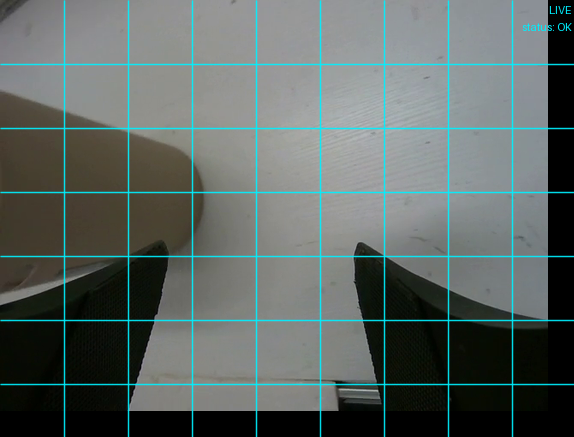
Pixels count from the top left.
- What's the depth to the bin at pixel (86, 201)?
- 30.4 centimetres
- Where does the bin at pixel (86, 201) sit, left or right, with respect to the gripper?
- left
